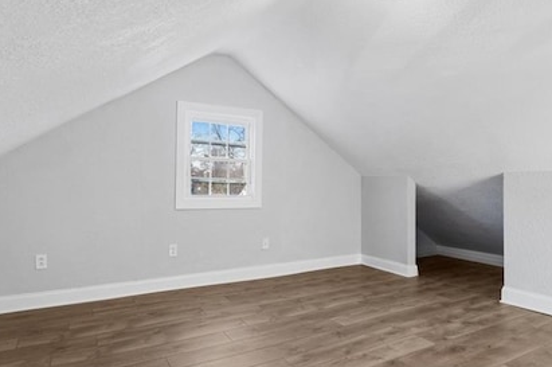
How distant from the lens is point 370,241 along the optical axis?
180 inches

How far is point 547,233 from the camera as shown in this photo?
2833mm

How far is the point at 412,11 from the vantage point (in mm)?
2144

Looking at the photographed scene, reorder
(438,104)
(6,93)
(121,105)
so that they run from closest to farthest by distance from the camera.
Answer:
(6,93)
(438,104)
(121,105)

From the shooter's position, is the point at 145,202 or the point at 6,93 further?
the point at 145,202

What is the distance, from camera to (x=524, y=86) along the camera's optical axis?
2248mm

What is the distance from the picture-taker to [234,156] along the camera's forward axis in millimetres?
4010

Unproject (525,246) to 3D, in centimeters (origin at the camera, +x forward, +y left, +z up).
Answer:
(297, -209, -53)

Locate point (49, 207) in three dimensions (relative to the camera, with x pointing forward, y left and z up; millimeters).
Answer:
(3153, 1849, -203)

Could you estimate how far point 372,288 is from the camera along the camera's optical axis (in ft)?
11.7

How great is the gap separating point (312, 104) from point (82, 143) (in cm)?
214

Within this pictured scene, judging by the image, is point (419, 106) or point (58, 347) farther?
point (419, 106)

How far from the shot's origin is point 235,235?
3.93 meters

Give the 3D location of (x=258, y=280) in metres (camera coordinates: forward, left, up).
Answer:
(3.94, 0.18, -1.03)

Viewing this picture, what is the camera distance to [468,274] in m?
4.11

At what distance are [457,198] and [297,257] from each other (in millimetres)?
1891

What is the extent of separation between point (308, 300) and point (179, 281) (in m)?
1.27

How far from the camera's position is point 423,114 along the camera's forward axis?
2.98 meters

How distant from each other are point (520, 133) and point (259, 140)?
2432 mm

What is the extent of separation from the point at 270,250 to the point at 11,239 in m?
2.32

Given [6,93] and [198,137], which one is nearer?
[6,93]

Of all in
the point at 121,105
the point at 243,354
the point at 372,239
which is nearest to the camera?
the point at 243,354

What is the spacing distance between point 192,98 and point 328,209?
201 cm
